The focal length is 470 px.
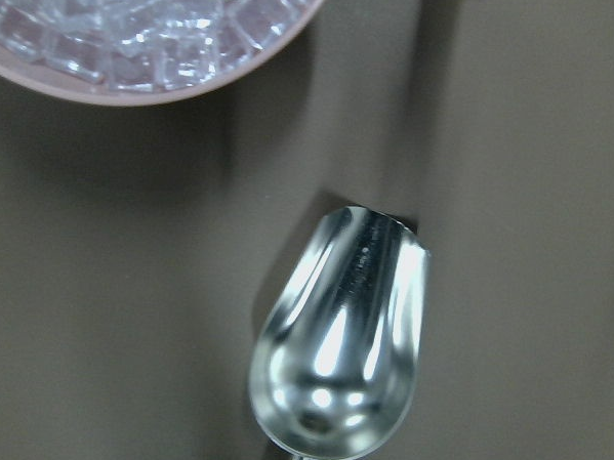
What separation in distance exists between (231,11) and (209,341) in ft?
0.64

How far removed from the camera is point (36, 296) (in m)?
0.29

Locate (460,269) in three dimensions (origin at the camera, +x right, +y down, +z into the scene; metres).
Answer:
(0.101, 0.026, 0.313)

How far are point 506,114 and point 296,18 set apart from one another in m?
0.16

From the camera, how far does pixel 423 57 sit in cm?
29.3

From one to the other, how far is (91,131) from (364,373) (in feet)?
0.72

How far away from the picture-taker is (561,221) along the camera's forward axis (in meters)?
0.31

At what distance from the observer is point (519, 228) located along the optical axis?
0.31 metres

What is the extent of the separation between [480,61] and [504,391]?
8.71 inches

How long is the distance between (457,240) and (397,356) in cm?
8.5

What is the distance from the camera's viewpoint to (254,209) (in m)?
0.30

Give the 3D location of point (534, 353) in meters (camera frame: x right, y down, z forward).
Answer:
(0.156, 0.085, 0.325)

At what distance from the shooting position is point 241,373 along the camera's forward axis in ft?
1.02

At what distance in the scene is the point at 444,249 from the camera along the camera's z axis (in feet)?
1.02

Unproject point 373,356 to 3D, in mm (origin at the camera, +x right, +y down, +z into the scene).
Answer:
(41, 78, 293)

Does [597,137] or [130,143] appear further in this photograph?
[597,137]

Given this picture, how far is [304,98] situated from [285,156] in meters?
0.04

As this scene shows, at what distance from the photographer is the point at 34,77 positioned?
0.637 ft

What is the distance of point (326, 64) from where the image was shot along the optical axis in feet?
0.95
